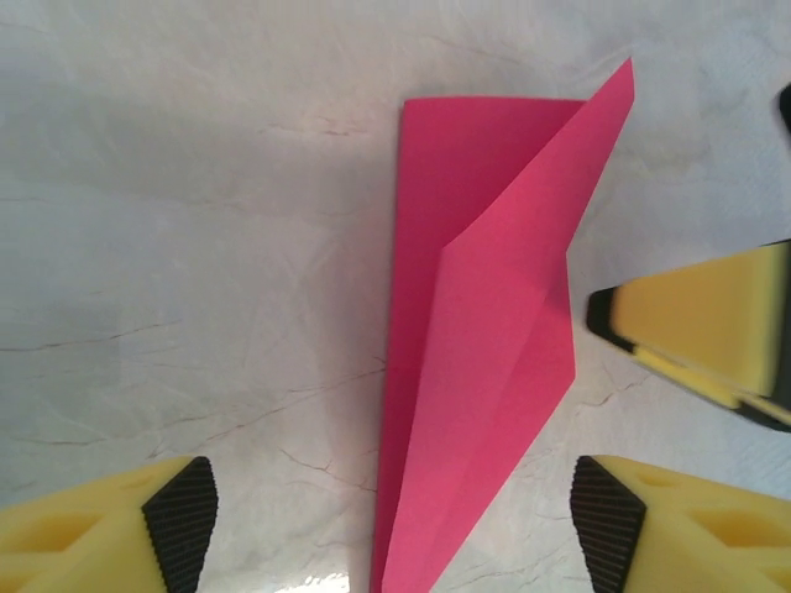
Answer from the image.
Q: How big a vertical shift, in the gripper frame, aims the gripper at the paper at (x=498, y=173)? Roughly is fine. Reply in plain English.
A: You need 3 cm up.
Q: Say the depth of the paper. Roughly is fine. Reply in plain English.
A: 20 cm from the camera.
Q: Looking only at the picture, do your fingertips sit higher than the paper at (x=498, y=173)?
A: No.
